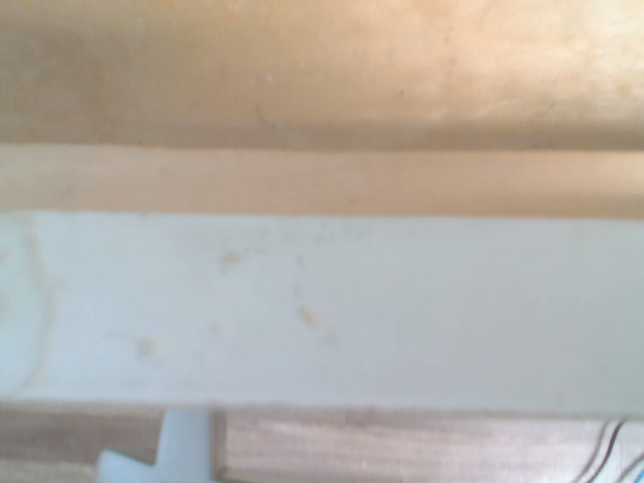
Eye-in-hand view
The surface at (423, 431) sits 853 mm from the camera.
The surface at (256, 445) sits 858 mm from the camera.
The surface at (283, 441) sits 857 mm from the camera.
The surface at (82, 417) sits 874 mm from the camera.
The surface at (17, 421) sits 877 mm from the camera.
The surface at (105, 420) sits 872 mm from the camera.
